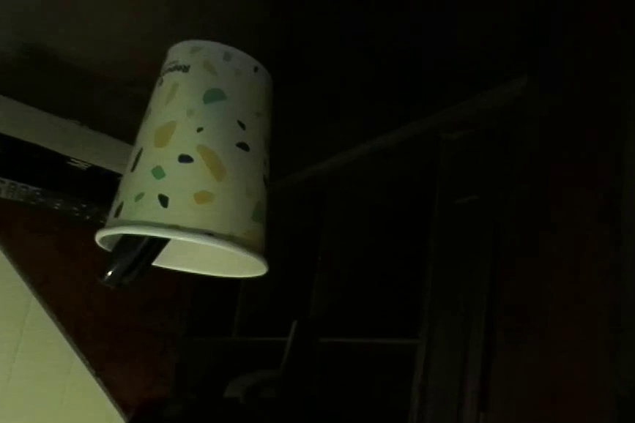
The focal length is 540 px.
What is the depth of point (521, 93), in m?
0.282
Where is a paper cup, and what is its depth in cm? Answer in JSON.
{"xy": [195, 176], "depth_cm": 25.9}
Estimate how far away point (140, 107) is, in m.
0.368
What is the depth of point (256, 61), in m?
0.295
